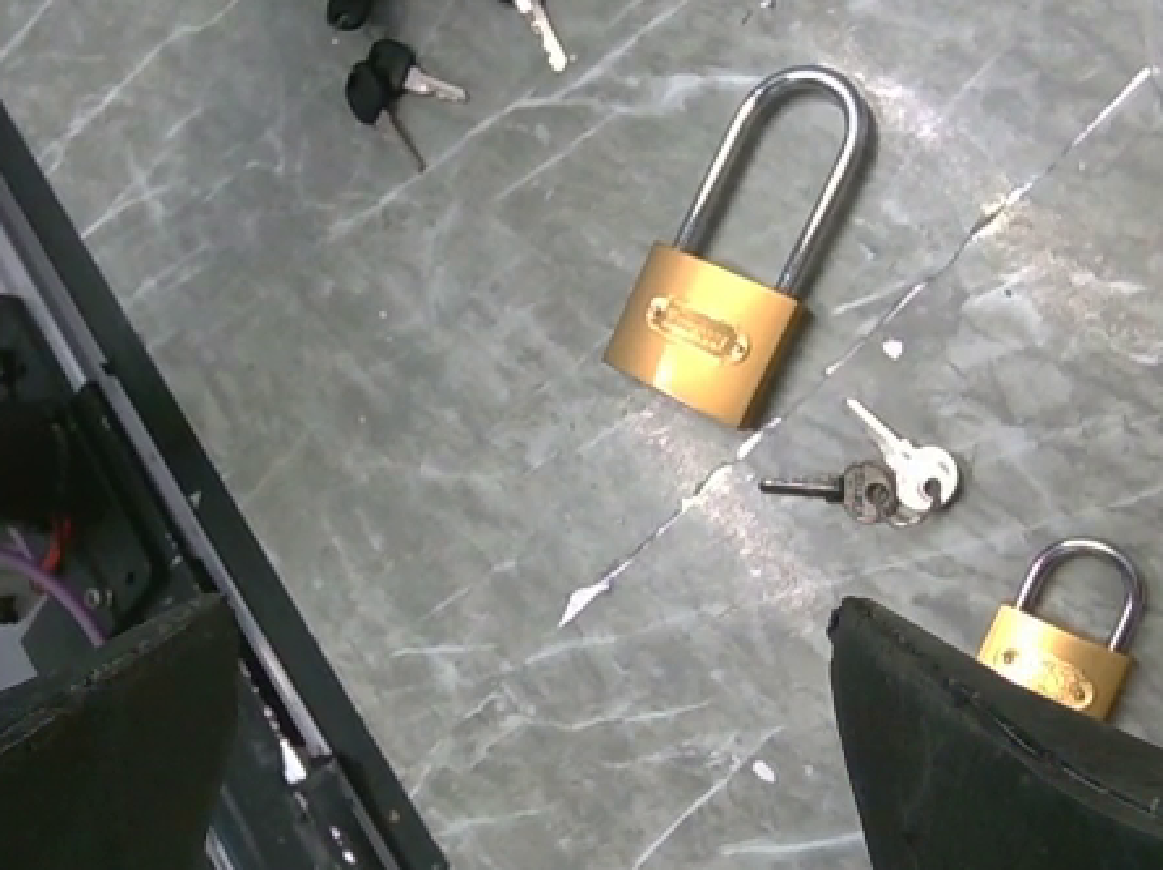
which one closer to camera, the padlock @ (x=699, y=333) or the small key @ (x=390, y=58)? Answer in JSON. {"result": "padlock"}
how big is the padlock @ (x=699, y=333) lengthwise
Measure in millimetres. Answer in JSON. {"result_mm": 115}
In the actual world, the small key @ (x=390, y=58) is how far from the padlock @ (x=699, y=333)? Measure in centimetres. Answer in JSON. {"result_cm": 19.0}
